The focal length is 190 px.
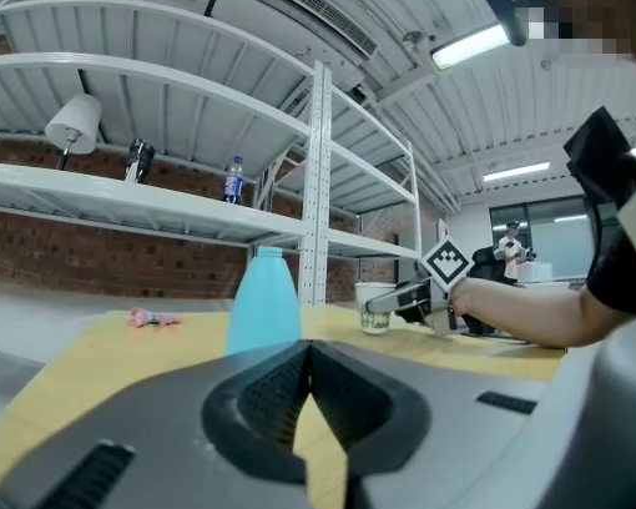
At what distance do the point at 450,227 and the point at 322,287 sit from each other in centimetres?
496.4

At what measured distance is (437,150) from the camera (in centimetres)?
257.6

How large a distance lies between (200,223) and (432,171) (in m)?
3.182

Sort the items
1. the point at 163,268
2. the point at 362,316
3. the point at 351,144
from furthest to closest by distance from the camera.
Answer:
the point at 351,144, the point at 163,268, the point at 362,316

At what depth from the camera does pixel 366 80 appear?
1.555m

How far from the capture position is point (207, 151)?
833mm

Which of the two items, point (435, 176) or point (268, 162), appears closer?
point (268, 162)

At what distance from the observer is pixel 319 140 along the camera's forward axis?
0.730m

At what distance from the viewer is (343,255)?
1576 mm

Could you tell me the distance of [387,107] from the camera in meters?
1.914

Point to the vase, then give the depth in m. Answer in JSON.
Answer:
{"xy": [263, 301], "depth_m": 0.167}

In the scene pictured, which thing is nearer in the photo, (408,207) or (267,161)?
(267,161)

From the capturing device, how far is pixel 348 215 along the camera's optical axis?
68.38 inches

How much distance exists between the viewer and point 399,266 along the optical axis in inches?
89.45

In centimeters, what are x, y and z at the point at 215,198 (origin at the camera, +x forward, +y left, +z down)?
(105.0, 63.7, -34.3)

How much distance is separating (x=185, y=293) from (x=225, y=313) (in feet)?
2.363

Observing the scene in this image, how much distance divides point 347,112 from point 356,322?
1199 millimetres

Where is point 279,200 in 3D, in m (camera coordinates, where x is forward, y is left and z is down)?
(1.349, 0.282, -0.404)
